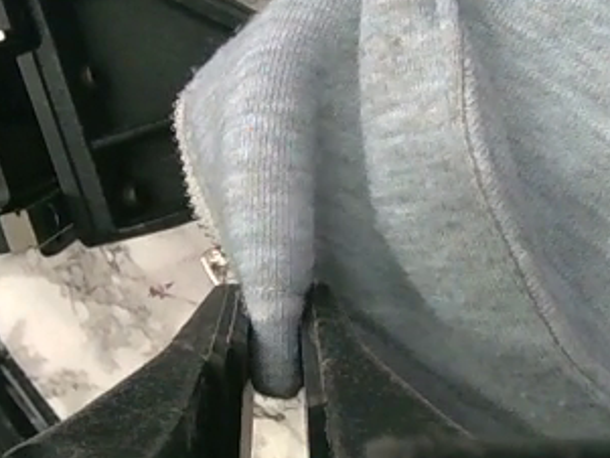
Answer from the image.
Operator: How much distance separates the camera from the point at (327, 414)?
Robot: 8.8 cm
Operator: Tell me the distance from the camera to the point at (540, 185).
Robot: 12.9 cm
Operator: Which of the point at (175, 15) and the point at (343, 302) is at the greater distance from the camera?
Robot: The point at (175, 15)
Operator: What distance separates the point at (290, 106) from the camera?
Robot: 13.1 cm
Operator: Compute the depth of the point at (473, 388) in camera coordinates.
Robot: 14.3 cm
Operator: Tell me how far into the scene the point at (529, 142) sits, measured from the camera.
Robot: 12.9 cm
